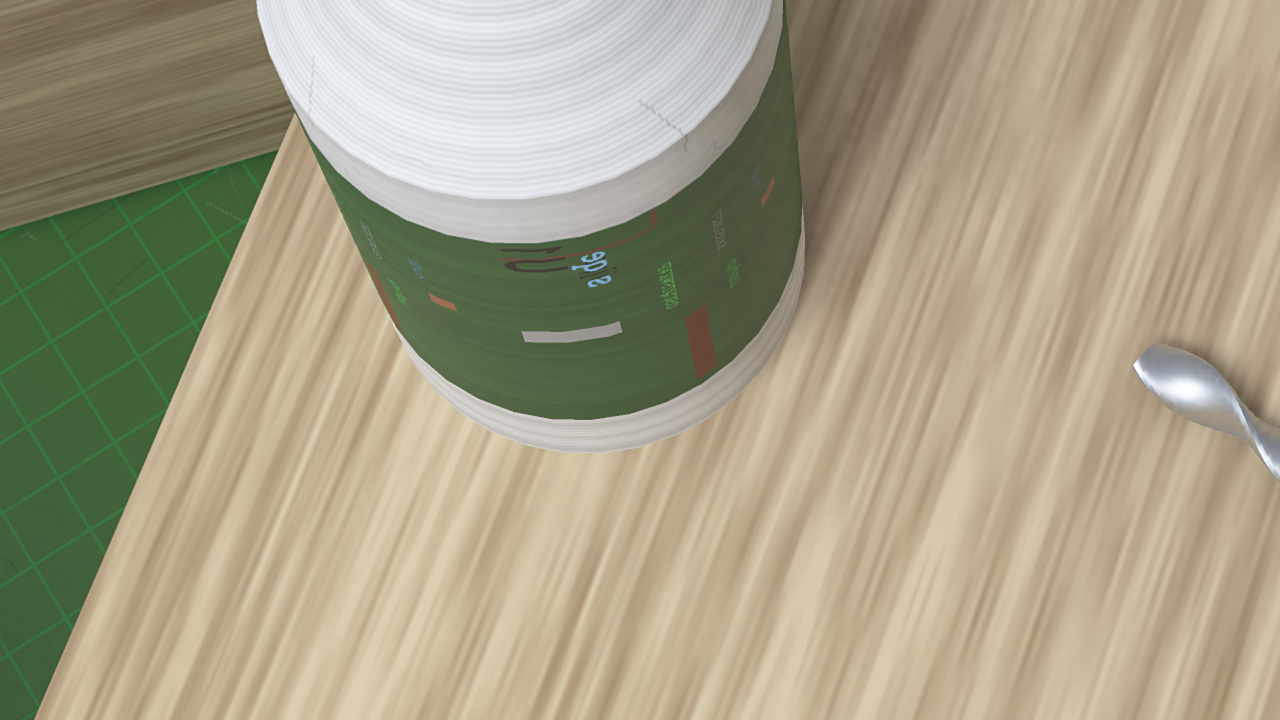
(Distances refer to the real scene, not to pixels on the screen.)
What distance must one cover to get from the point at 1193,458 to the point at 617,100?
0.12m

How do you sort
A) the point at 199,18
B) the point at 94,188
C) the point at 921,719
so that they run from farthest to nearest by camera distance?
the point at 94,188, the point at 199,18, the point at 921,719

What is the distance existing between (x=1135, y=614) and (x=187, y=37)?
0.33 metres

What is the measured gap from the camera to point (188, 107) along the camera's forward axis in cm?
71.3

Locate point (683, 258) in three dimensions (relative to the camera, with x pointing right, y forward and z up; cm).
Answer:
(0.5, 37.1, 1.2)

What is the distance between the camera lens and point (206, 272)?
740 mm

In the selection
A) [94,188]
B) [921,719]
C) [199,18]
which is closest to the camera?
[921,719]

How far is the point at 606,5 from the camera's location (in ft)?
1.08

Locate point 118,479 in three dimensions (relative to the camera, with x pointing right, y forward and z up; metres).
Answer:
(-0.122, 0.725, -0.028)

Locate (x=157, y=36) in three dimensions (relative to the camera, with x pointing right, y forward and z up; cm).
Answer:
(-10.5, 67.8, 7.1)

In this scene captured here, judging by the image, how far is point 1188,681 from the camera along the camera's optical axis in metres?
0.41

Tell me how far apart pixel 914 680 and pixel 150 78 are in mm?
335

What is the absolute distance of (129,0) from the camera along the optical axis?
0.66 metres

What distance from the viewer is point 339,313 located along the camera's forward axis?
1.434ft

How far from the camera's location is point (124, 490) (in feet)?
2.37

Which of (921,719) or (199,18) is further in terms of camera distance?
(199,18)

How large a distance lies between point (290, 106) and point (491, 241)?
38.2 cm

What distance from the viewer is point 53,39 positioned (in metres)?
0.67

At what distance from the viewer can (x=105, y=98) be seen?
0.70 meters

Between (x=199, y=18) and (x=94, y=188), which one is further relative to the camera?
(x=94, y=188)

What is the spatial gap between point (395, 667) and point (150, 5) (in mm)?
281

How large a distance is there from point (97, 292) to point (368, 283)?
316 millimetres

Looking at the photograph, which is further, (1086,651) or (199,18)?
(199,18)
